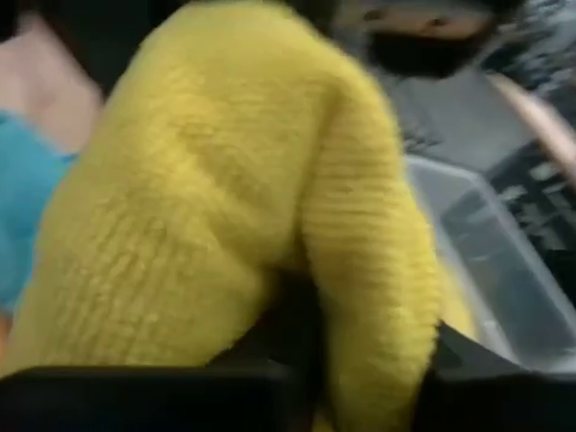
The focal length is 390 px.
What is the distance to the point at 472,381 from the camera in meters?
0.047

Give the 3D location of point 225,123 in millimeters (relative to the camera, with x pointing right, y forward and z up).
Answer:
(-11, 69, 16)

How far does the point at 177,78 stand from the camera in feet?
0.234

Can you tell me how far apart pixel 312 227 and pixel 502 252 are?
0.492 m

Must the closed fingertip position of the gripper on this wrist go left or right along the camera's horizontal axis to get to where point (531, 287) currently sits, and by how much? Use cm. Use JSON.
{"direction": "right", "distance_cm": 27.6}

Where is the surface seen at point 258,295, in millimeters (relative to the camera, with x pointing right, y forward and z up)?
(-6, 76, -16)

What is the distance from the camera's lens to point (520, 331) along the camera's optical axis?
454mm

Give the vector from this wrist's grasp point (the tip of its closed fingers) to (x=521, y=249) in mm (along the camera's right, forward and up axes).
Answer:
(270, 350, -21)

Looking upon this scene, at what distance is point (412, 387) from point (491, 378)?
0.021 metres

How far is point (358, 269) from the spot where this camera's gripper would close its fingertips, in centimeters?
4.6

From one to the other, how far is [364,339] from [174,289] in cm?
3.4

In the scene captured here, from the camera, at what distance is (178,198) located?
2.73 inches

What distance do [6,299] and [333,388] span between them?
25.3cm

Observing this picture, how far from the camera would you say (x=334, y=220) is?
66 millimetres

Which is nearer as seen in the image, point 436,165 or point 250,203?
point 250,203

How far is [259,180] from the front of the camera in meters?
0.069

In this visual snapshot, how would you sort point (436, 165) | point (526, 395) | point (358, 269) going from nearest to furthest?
point (526, 395) < point (358, 269) < point (436, 165)

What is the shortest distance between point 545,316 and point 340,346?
0.474 metres

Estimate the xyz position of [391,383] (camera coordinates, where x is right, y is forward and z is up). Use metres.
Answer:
(0.017, 0.062, -0.027)

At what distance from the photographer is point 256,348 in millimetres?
63

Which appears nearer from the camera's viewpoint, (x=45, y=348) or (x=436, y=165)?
(x=45, y=348)

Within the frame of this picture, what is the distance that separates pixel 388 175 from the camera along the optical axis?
6.5cm

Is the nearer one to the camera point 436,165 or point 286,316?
point 286,316

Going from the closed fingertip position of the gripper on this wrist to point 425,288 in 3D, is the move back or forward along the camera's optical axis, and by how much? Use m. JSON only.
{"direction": "back", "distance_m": 0.044}

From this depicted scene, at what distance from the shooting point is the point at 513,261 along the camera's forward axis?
46.7 centimetres

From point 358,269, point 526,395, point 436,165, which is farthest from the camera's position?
point 436,165

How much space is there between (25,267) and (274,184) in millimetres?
245
